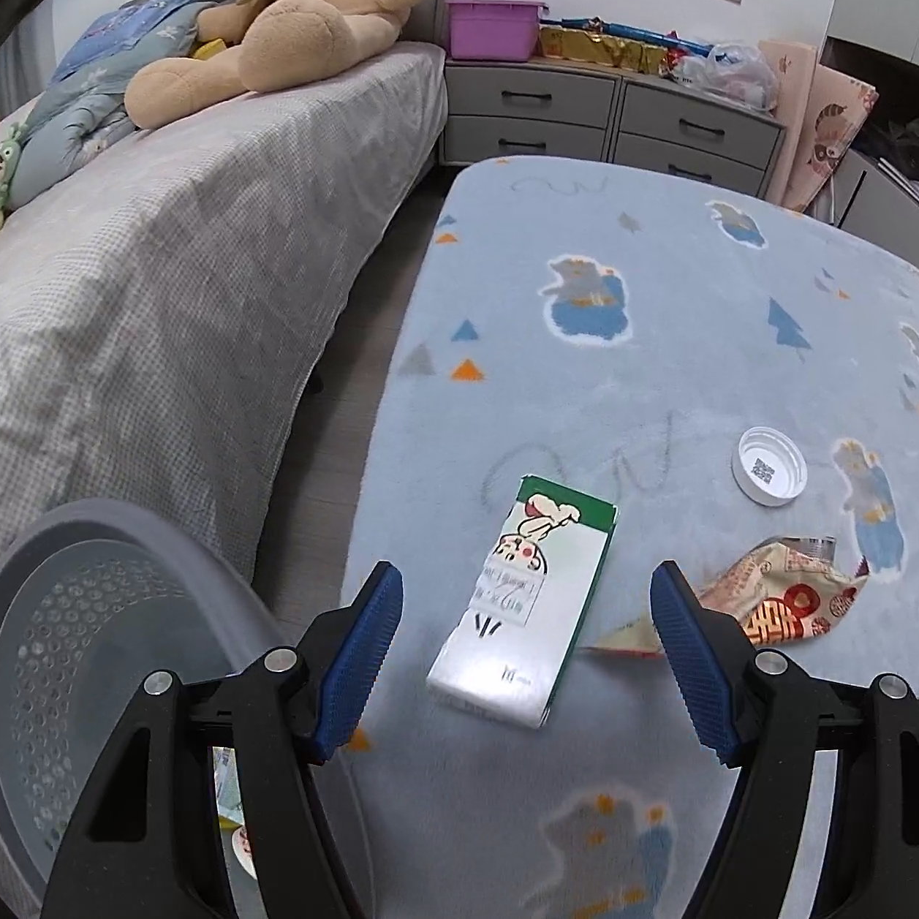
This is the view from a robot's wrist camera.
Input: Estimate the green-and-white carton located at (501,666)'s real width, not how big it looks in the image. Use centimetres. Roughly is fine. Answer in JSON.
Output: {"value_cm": 4}
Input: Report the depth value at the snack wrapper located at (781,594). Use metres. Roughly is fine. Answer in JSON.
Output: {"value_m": 0.14}
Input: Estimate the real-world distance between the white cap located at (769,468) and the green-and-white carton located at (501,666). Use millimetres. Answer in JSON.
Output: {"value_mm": 161}
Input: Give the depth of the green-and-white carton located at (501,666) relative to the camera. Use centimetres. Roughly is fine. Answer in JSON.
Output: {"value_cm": 12}
